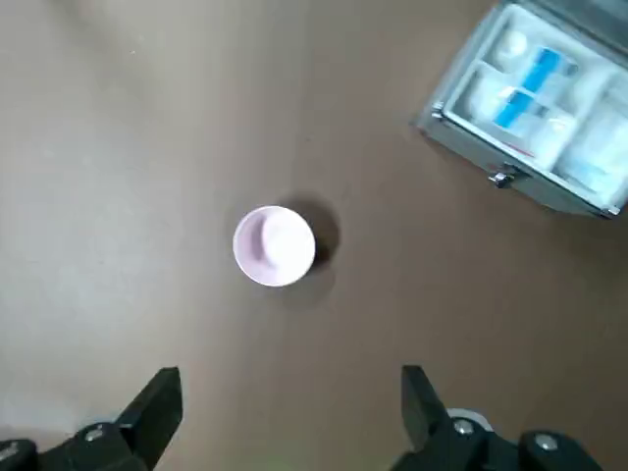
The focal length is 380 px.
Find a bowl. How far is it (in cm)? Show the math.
Location: (273, 246)
Edge pixels: (233, 246), (315, 246)
Size in the image = 315 − 233 = 82 px
Actual size ≈ 12.2 cm
Depth = focal length × actual size ÷ size in the image = 380 × 12.2 ÷ 82 = 56.5 cm
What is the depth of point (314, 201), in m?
0.590
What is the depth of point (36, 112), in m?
0.597
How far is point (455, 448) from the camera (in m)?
0.088
